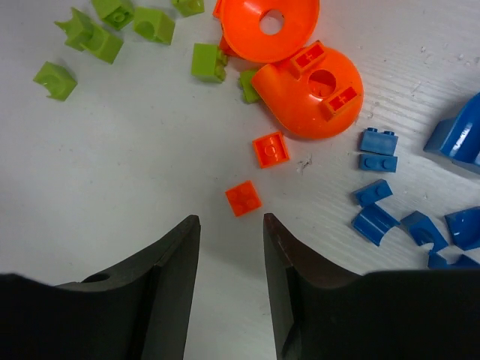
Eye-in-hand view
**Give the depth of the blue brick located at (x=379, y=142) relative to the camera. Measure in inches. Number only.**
5.6

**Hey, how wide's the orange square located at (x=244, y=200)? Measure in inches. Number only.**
0.6

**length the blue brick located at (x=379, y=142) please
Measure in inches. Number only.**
0.6

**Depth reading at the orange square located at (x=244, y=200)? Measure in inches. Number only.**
6.5

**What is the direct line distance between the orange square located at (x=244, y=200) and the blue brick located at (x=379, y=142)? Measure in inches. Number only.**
3.0

